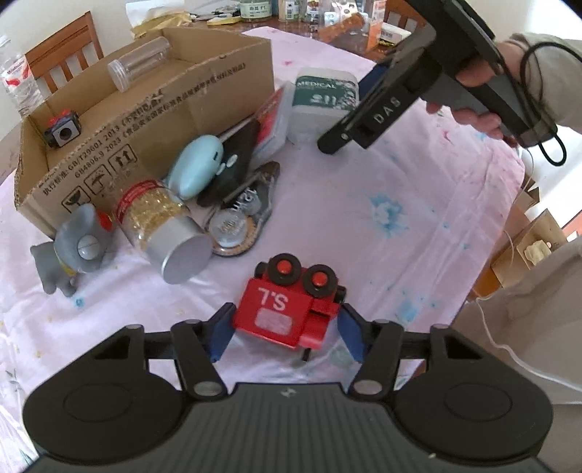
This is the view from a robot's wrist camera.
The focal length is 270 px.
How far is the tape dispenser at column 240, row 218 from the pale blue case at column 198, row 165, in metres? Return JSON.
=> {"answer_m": 0.049}
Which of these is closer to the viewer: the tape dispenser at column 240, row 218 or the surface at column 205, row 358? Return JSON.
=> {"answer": "surface at column 205, row 358"}
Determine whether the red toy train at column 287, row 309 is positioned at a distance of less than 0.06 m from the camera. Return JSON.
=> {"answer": false}
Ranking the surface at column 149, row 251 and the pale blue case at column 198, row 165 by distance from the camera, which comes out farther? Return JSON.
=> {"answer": "pale blue case at column 198, row 165"}
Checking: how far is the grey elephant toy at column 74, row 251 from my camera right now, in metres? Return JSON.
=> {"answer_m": 0.139}
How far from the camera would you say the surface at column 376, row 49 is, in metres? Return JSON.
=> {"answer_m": 0.366}
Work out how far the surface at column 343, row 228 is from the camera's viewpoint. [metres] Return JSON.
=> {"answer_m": 0.191}
